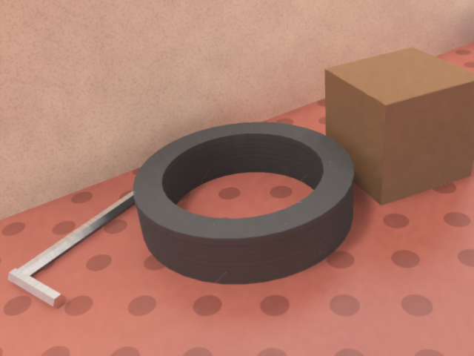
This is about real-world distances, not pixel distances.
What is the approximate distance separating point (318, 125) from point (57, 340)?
0.202 metres

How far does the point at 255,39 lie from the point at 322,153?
0.100 m

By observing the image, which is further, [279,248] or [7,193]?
[7,193]

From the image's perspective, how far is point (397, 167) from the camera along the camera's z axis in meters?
0.258

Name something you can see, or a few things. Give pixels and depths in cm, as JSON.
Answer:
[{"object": "block", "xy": [402, 122], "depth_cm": 24.6}]

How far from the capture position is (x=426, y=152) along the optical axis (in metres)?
0.260

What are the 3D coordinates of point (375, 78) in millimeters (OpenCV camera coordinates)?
(66, -48, 264)

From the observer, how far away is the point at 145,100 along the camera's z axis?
1.004 ft

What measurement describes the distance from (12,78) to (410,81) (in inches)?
7.39

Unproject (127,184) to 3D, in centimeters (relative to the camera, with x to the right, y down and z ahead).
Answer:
(-6.1, 0.4, 30.7)

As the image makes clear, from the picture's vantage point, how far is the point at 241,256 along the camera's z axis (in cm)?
22.1

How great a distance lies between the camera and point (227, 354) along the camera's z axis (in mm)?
198

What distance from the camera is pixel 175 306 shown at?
8.72 inches

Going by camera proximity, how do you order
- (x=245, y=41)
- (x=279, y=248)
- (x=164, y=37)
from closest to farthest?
(x=279, y=248)
(x=164, y=37)
(x=245, y=41)

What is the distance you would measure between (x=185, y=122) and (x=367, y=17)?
0.481 feet

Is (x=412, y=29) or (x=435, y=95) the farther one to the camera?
(x=412, y=29)

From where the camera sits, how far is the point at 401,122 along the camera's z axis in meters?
0.246

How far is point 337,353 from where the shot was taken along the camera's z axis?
0.636ft
